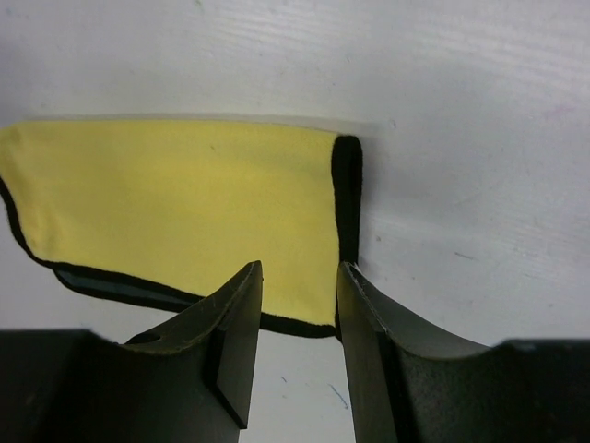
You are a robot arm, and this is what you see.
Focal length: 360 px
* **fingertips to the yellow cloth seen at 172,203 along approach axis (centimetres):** 10
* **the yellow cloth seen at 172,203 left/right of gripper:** left
